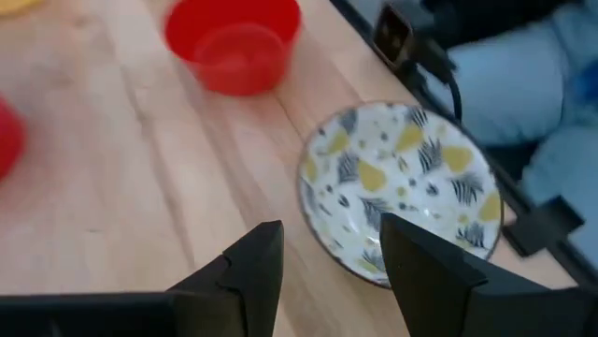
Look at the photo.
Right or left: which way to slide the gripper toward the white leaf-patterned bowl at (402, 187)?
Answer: right
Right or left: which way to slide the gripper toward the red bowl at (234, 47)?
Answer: left
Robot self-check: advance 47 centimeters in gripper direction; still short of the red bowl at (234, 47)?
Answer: No.
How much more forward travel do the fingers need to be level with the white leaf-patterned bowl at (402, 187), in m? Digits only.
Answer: 0.111
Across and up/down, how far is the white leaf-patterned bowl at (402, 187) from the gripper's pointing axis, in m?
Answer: 0.064 right; 0.033 down
